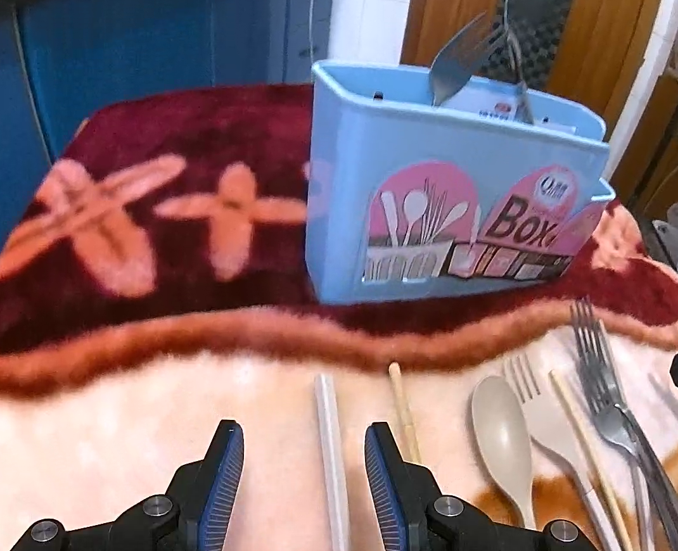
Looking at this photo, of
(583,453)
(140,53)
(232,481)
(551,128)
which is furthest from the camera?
(140,53)

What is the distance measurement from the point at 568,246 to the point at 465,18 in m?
1.28

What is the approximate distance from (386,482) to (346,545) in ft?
0.20

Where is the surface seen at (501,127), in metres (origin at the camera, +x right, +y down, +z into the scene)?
(0.066, -0.061, 0.141)

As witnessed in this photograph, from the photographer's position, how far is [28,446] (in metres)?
0.12

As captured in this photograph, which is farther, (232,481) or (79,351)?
(79,351)

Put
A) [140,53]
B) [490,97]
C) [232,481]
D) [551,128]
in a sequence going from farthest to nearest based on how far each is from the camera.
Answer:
[140,53], [551,128], [490,97], [232,481]

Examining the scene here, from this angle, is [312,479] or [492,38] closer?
[312,479]

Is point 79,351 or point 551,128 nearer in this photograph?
point 79,351

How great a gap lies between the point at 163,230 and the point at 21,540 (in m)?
0.20

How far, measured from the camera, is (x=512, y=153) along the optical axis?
152mm

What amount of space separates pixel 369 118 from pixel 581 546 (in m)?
0.14

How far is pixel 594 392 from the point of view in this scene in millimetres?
178

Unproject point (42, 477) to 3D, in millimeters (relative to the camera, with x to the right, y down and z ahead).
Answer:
(-124, 81, 113)

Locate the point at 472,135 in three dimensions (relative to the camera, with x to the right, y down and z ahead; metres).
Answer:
(0.053, -0.056, 0.143)

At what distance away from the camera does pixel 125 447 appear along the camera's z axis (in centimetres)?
13.1

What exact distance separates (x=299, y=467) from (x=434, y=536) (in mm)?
82

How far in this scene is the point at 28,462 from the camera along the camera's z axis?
0.377 feet

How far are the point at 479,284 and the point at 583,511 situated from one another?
0.447ft

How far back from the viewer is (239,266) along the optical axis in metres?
0.21

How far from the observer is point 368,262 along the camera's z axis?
18.6 cm

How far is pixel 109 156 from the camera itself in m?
0.28

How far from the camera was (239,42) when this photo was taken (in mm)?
863
